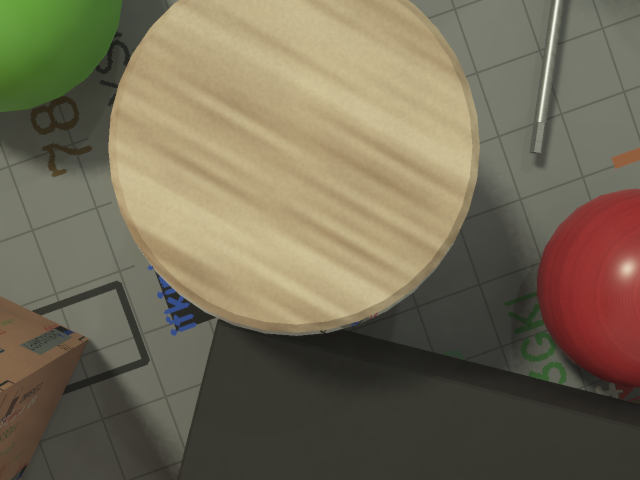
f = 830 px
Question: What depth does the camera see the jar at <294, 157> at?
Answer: 17.2 cm

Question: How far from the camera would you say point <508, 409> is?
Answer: 22.9 cm

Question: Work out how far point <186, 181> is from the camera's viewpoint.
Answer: 17.1 cm

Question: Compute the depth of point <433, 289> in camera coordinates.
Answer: 27.8 cm

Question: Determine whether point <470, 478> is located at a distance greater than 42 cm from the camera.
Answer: no

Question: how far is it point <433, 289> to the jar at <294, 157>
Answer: 12.0 cm

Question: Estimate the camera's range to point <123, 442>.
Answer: 27.7 cm

